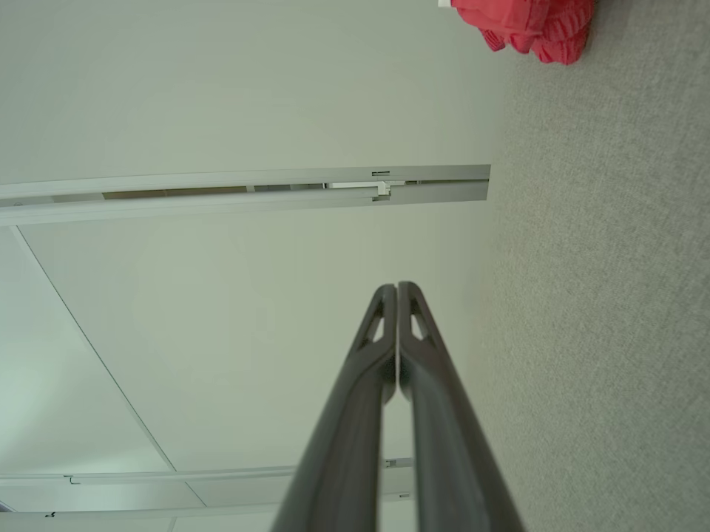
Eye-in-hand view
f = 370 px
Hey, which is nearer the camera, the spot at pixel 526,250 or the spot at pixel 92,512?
the spot at pixel 526,250

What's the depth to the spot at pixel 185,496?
about 136.1 cm

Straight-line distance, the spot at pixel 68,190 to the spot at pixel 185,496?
about 117.3 cm

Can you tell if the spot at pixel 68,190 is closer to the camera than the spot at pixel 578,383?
no

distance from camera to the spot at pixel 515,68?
about 31.2 cm

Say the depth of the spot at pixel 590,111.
about 19.8 cm

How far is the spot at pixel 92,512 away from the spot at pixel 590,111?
about 199.5 cm

